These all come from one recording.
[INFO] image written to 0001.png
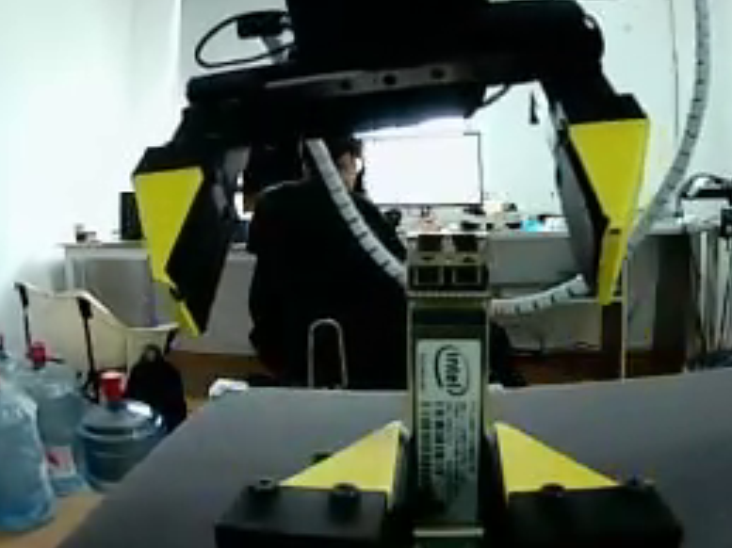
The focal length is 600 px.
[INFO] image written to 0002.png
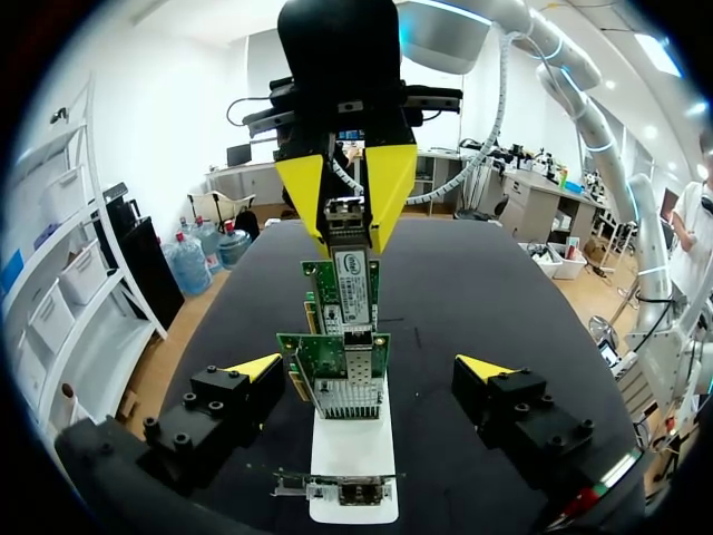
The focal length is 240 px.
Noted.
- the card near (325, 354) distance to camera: 14 cm
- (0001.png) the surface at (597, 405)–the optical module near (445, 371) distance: 53 cm
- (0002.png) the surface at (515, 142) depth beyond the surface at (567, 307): 187 cm
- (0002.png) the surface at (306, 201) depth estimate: 11 cm
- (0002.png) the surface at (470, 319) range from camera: 33 cm
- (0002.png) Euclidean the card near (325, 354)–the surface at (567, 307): 47 cm
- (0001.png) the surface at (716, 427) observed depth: 47 cm
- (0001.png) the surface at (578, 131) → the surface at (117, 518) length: 42 cm
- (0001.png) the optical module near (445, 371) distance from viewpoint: 11 cm
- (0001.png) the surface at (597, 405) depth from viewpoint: 57 cm
